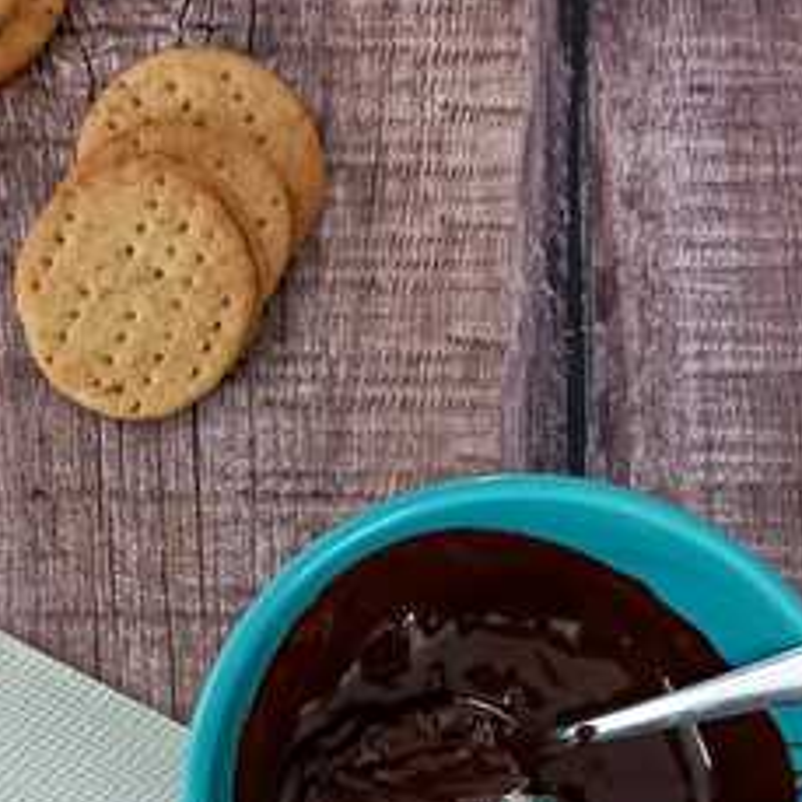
How far is the bowl rim from where the picture was taken?
[a] 50.9 in
[b] 25.0 in
=> [b]
camera to the stack of biscuit at (169, 232) distance pls
[a] 27.4 in
[b] 40.9 in
=> [a]
Less than 60 in from the camera: is that where point (85, 544) is?
[a] Yes
[b] No
=> [a]
Is point (474, 68) less than 20 in from the camera?
[a] No
[b] Yes
=> [a]
Give me the depth of point (579, 593).
[a] 44.9 in
[b] 14.1 in
[c] 25.2 in
[d] 80.0 in
=> [c]
Distance between the stack of biscuit at (169, 232) and the bowl rim at (218, 761) please
[a] 2.0 in
[b] 8.3 in
[c] 5.1 in
[d] 3.2 in
=> [c]
